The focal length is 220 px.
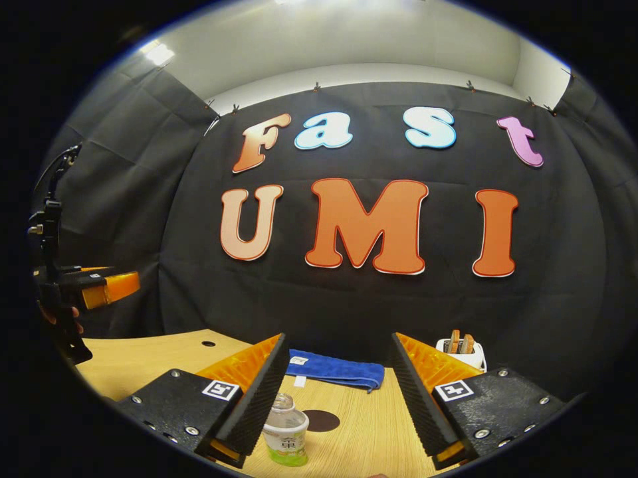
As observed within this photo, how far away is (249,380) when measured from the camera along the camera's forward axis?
82 millimetres

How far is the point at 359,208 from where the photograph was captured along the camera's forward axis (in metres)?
0.61

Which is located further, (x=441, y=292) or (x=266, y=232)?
(x=266, y=232)

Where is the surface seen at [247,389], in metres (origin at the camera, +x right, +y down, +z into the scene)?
(-0.036, 0.079, 0.072)

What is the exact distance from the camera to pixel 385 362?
0.55 meters

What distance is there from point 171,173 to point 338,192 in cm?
81.9

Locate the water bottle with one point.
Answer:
(285, 436)

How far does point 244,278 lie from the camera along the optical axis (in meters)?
0.70

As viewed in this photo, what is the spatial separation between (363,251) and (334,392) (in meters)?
0.47

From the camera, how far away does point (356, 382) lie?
1.513ft

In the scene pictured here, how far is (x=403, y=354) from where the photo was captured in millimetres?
105

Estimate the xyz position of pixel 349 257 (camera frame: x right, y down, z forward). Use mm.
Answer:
(88, 62, 600)

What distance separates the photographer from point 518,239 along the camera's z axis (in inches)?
17.31

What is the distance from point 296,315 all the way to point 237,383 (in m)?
0.60

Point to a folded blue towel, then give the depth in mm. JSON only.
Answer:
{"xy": [332, 370], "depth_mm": 528}

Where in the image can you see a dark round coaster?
(320, 420)

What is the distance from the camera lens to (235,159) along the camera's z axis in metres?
0.81

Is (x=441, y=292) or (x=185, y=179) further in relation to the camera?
(x=185, y=179)

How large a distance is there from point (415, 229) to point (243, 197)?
60.6cm

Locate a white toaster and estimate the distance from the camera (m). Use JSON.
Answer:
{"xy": [461, 352], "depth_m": 0.391}
